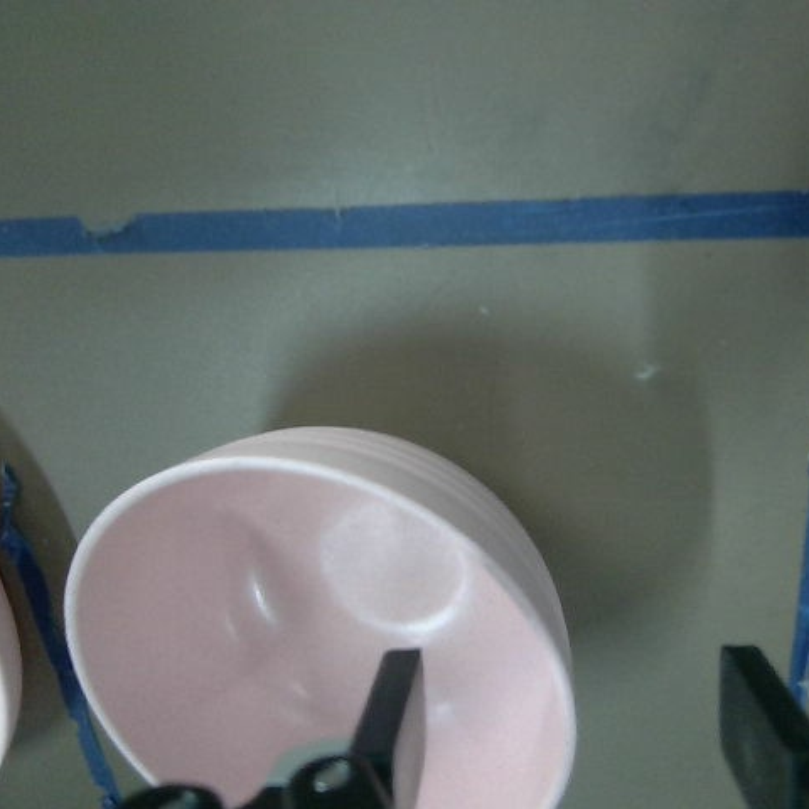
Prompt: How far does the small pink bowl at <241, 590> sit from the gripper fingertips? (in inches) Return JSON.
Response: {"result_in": 4.1}

